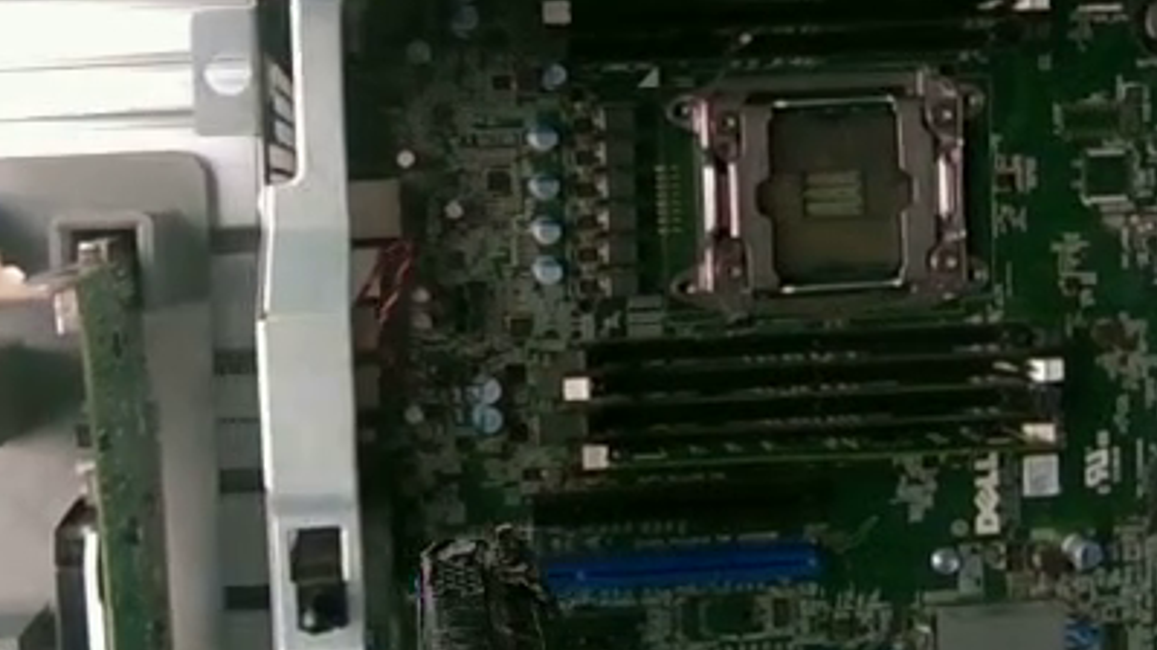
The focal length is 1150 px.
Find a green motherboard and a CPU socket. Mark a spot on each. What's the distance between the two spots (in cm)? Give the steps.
Green motherboard: at (816, 280), depth ≈ 36.2 cm
CPU socket: at (833, 172), depth ≈ 36.2 cm
Offset across the image ≈ 3.5 cm
Depth offset = 36.2 - 36.2 = 0.0 cm
Straight-line distance = √(offset across the image² + depth offset²) = √(3.5² + 0.0²) = 3.5 cm
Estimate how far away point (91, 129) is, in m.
0.373
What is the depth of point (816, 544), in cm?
36.8
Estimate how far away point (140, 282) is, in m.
0.336
